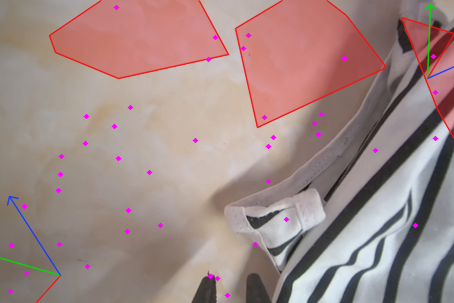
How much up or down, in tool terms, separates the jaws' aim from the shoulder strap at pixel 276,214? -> up by 18 mm
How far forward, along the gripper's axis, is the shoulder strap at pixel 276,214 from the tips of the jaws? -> about 26 mm
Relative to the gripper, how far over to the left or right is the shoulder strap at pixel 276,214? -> right by 25 mm
